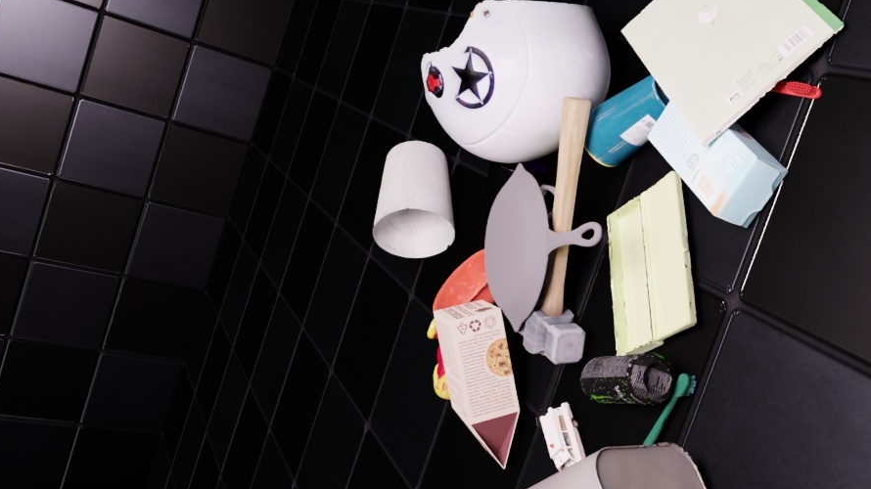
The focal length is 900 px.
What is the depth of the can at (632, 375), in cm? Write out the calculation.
Edges: (579, 378), (674, 378)
Physical size across the line of sight ≈ 10.3 cm
Size in the image = 674 − 579 = 95 px
Distance from the camera = focal length × physical size / size in the image = 900 × 10.3 / 95 = 97.6 cm
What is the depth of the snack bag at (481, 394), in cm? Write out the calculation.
Edges: (468, 302), (503, 468)
Physical size across the line of sight ≈ 22.6 cm
Size in the image = √((503 − 468)² + (468 − 302)²) = 170 px
Distance from the camera = focal length × physical size / size in the image = 900 × 22.6 / 170 = 119.6 cm
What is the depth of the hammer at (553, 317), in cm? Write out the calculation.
Edges: (563, 100), (555, 363)
Physical size across the line of sight ≈ 32.4 cm
Size in the image = √((563 − 555)² + (363 − 100)²) = 263 px
Distance from the camera = focal length × physical size / size in the image = 900 × 32.4 / 263 = 110.9 cm
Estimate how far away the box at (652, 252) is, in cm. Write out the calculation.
Edges: (644, 191), (658, 346)
Physical size across the line of sight ≈ 17.8 cm
Size in the image = √((658 − 644)² + (346 − 191)²) = 156 px
Distance from the camera = focal length × physical size / size in the image = 900 × 17.8 / 156 = 102.7 cm
